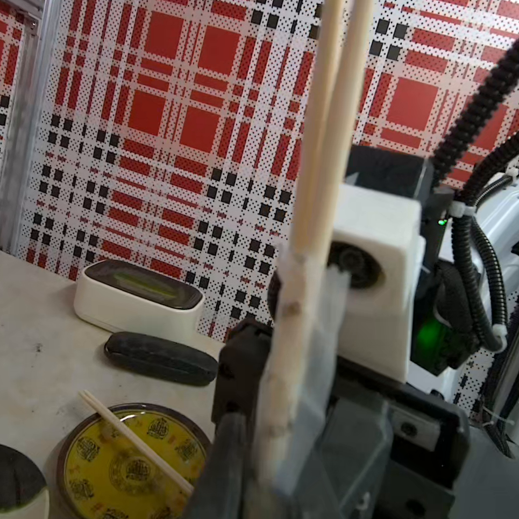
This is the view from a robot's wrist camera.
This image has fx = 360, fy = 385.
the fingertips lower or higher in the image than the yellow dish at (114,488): Higher.
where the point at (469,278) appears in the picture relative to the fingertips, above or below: Above.
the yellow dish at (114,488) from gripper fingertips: 317 millimeters.
